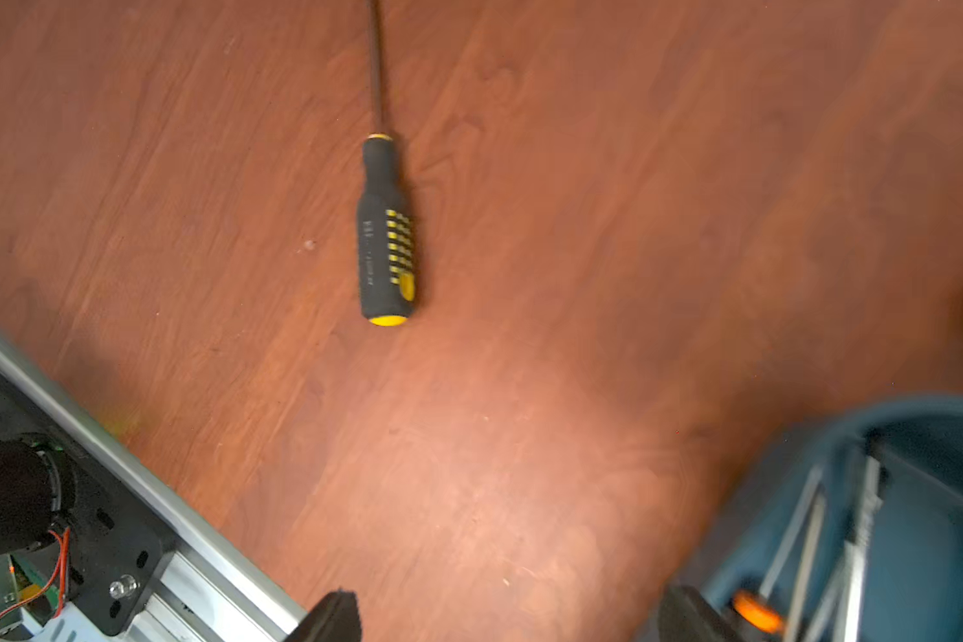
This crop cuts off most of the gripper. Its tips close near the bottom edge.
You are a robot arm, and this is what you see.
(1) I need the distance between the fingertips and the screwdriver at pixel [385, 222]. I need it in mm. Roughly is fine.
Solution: roughly 191 millimeters
